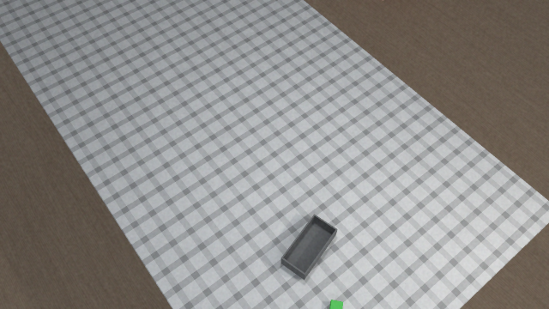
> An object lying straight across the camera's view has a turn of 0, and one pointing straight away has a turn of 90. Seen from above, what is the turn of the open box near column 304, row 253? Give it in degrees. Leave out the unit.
54
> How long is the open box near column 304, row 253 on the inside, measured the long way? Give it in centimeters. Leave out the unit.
13.4
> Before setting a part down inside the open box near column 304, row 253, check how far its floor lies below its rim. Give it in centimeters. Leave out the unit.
3.4
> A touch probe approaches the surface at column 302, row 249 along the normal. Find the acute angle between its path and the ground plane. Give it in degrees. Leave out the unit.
90
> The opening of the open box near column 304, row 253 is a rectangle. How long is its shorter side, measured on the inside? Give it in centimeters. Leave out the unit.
6.2
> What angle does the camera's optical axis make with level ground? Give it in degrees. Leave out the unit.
58
